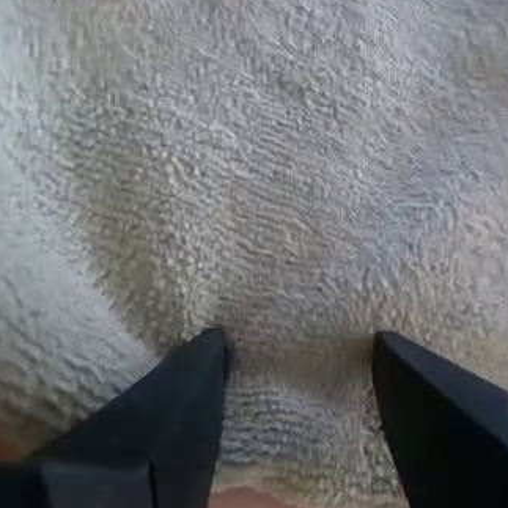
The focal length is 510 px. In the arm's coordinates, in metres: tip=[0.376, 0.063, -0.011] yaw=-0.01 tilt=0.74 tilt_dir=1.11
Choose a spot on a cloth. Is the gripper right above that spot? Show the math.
Cloth: pixel (263, 159)
Going straight down, the gripper lands at: (302, 352)
Gap right in the image ≈ -0.009 m
Gap up in the image ≈ 0.044 m
Image right, in the arm's axes = (cos(yaw), sin(yaw)) = (cos(-0.01), sin(-0.01)) = (1.000, -0.010)
Image up, in the arm's axes = (-sin(yaw), cos(yaw)) = (0.010, 1.000)
Move = gap right × image right + gap up × image up = -0.009 × (1.000, -0.010) + 0.044 × (0.010, 1.000) = (-0.009, 0.044) m
Goal = tip + move = (0.376, 0.063) + (-0.009, 0.044) = (0.367, 0.107) m
Length of the move = √((-0.009)² + 0.044²) = 0.045 m
Lined up (within 0.02 m)? 0.045 ≥ 0.02, so no
